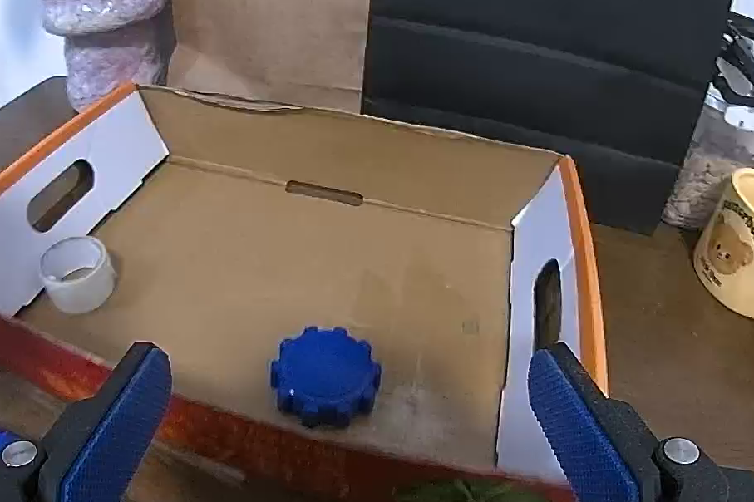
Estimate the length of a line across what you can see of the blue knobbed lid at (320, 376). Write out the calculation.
Actual size ≈ 5.2 cm
Endpoints: (269, 376), (380, 376)
Size in the image = 380 - 269 = 111 px
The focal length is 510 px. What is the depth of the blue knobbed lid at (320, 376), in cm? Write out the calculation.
Distance = focal length * actual size / size in the image = 510 * 5.2 / 111 = 23.9 cm
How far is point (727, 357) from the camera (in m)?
0.257
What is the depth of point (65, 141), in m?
0.298
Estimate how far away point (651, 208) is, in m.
0.349
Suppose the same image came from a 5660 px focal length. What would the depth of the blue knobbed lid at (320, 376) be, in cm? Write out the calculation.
Distance = focal length * actual size / size in the image = 5660 * 5.2 / 111 = 265.2 cm
